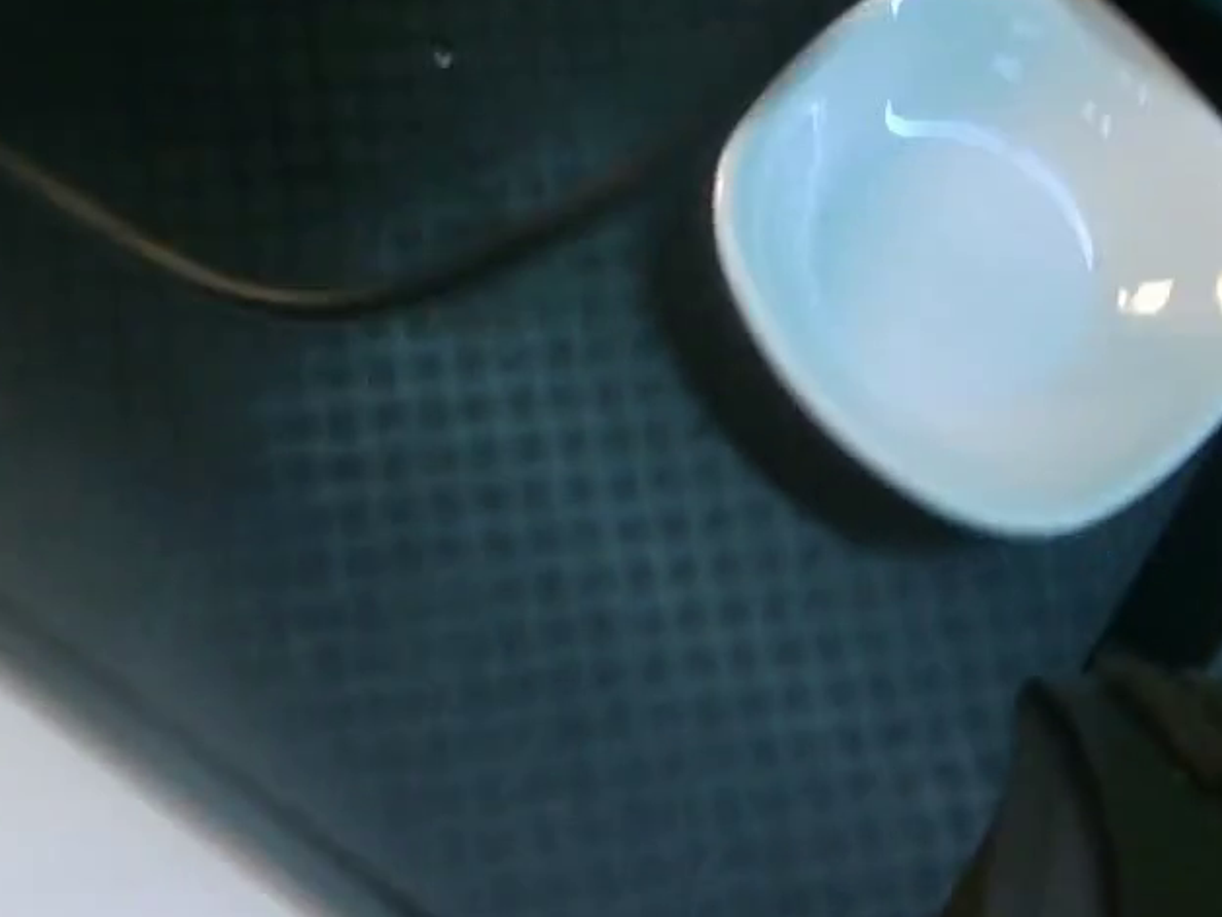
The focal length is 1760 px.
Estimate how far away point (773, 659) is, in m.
0.399
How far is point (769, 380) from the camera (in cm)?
41.6
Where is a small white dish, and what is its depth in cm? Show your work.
Position in the image: (1003, 236)
Endpoints: (803, 53), (1196, 446)
Size in the image = sqrt((1196 - 803)^2 + (446 - 53)^2) = 556 px
Physical size: about 12.9 cm
Depth = focal length * physical size / size in the image = 1760 * 12.9 / 556 = 40.8 cm
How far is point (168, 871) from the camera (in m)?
0.365
